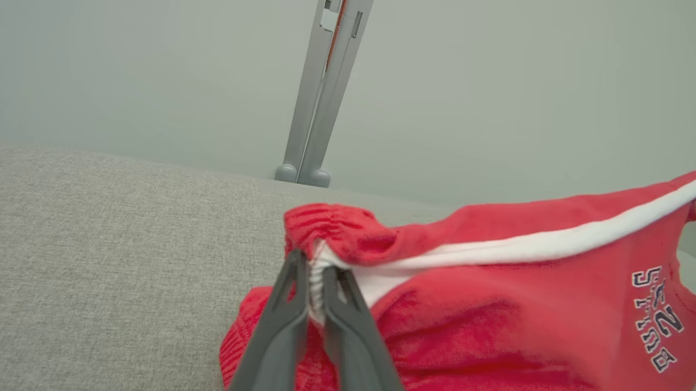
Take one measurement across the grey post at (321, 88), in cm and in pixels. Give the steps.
Physical size ≈ 7.5 cm
Endpoints: (299, 83), (344, 94)
Size in the image = √((344 - 299)² + (94 - 83)²) = 46 px
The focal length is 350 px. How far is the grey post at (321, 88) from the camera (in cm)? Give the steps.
Distance from the camera = focal length · physical size / size in the image = 350 · 7.5 / 46 = 57.1 cm
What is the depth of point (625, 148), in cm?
67.8
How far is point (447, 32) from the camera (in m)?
0.520
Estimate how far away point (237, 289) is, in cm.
20.0
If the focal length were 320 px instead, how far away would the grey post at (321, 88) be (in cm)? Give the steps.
Distance from the camera = focal length · physical size / size in the image = 320 · 7.5 / 46 = 52.2 cm
